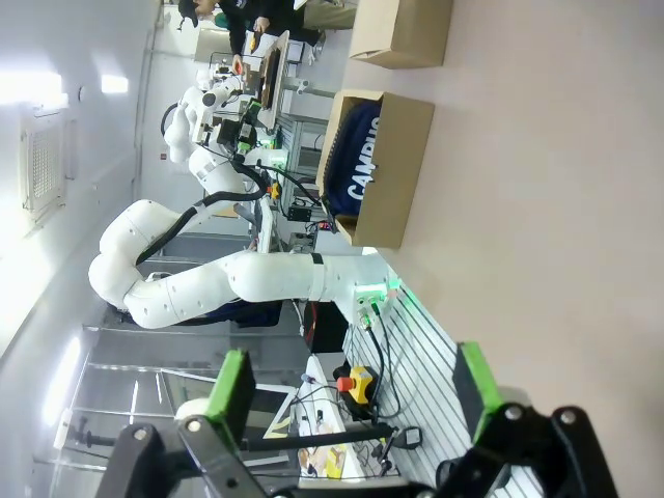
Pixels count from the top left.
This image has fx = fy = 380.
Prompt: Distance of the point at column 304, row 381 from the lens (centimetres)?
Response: 115.1 centimetres

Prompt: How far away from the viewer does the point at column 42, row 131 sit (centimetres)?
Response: 211.2 centimetres

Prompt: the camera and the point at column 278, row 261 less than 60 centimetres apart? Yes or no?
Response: No

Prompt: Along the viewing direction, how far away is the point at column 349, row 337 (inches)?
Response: 44.4 inches

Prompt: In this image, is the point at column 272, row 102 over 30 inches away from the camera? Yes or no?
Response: Yes

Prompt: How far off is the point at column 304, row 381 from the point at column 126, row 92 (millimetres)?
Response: 4488 millimetres

